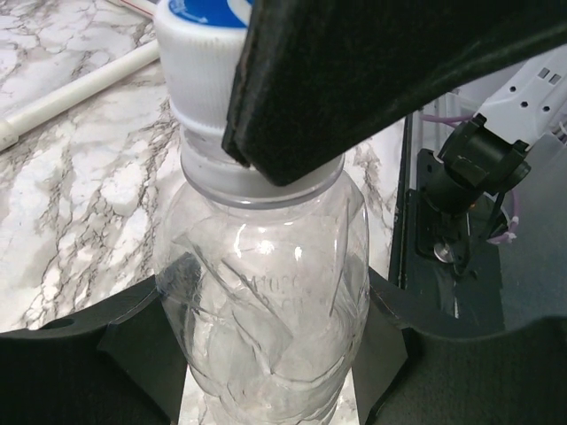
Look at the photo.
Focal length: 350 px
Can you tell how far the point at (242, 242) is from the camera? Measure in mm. 73 millimeters
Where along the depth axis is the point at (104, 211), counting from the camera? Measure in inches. 15.4 inches
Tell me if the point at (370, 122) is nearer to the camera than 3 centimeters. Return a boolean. False
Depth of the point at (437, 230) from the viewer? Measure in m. 0.457 meters
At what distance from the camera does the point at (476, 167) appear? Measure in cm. 38.1 centimeters
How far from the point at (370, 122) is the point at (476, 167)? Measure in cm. 39.0 centimeters
